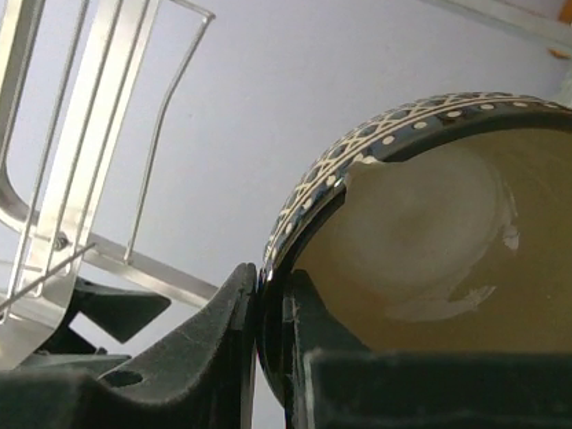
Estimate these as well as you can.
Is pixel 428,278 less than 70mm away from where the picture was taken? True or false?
false
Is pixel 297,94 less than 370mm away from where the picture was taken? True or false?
false
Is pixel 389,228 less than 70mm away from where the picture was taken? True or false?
false
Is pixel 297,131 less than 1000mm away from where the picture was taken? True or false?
true
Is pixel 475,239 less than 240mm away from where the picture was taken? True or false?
true
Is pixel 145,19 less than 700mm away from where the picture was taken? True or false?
true
